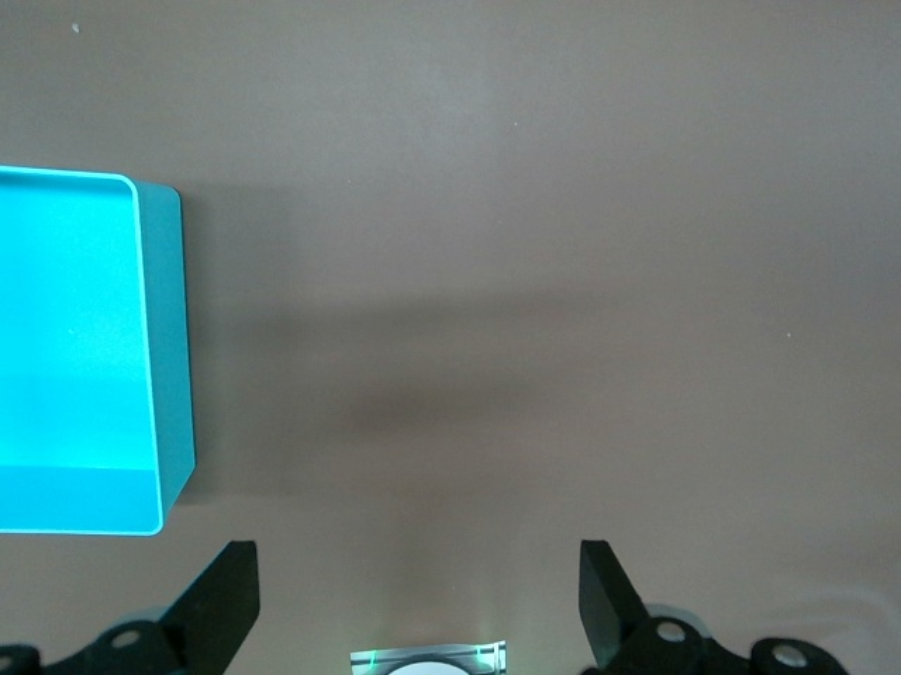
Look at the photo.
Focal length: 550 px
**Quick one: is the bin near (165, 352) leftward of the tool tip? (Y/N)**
Y

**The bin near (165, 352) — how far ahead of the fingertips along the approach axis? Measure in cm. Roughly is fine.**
32 centimeters

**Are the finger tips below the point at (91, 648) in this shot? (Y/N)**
N

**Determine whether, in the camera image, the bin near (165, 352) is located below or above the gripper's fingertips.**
above

